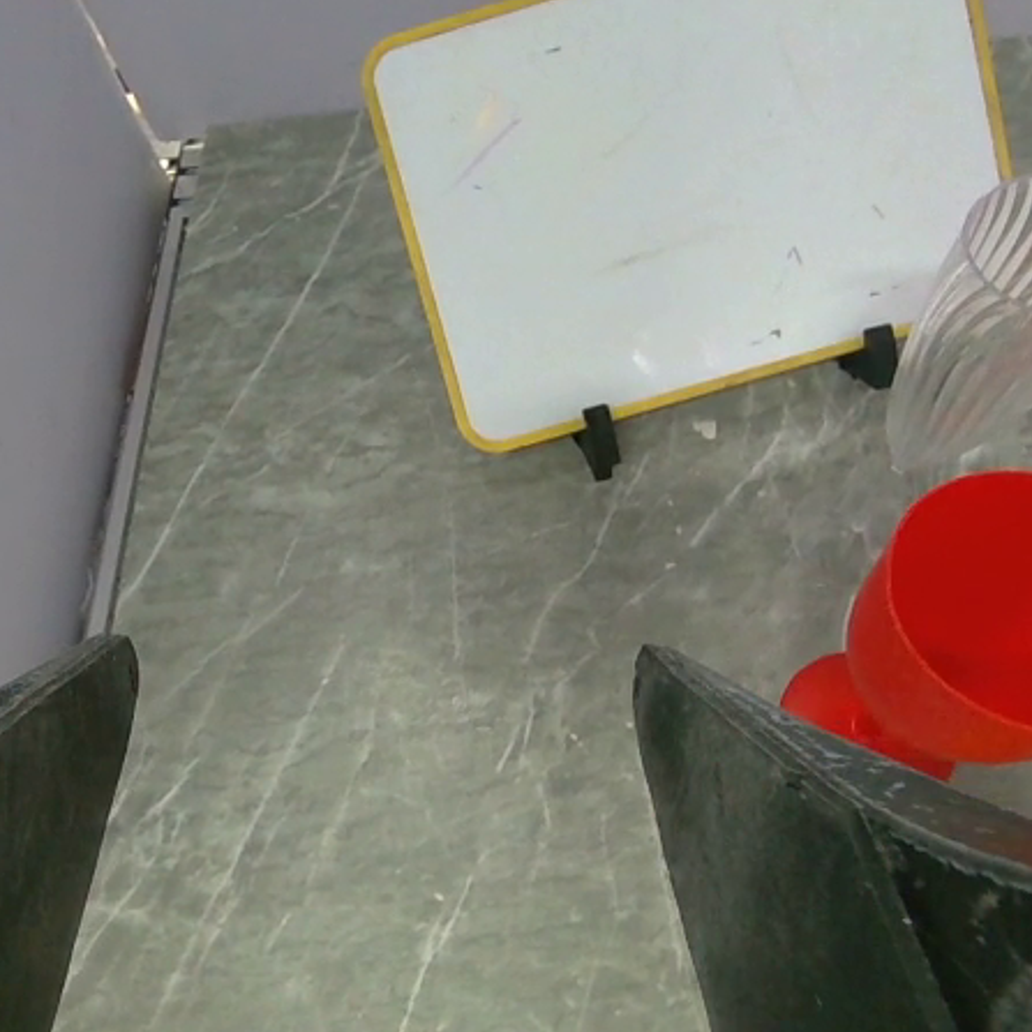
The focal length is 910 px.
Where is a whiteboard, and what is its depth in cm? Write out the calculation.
Position in the image: (666, 192)
Edges: (412, 252), (994, 89)
Size in pixels = √((994 - 412)² + (252 - 89)²) = 604 px
Physical size ≈ 29.8 cm
Distance from the camera = focal length · physical size / size in pixels = 910 · 29.8 / 604 = 44.9 cm
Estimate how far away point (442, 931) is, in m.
0.406
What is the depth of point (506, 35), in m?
0.440
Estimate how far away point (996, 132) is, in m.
0.445
